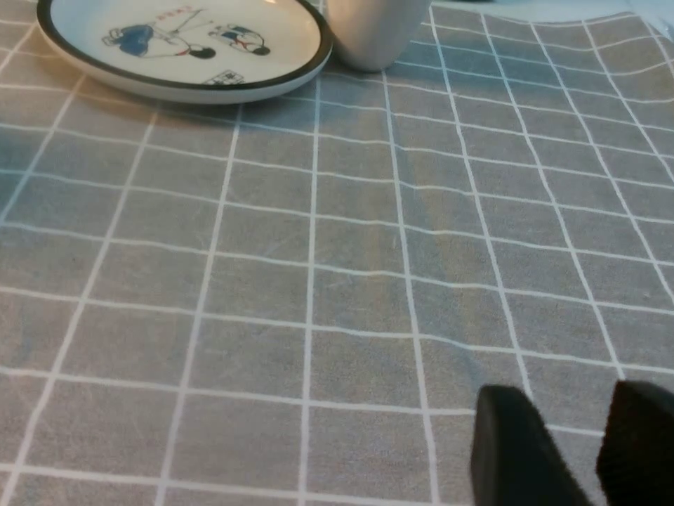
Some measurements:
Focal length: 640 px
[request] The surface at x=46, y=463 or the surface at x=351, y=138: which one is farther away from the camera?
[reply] the surface at x=351, y=138
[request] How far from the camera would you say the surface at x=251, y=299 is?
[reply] 297 mm
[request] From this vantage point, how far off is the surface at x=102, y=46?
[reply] 428 mm
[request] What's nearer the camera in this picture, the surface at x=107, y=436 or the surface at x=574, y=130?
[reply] the surface at x=107, y=436
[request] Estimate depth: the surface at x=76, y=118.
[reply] 375 mm
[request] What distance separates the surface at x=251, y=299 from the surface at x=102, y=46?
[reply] 237 mm
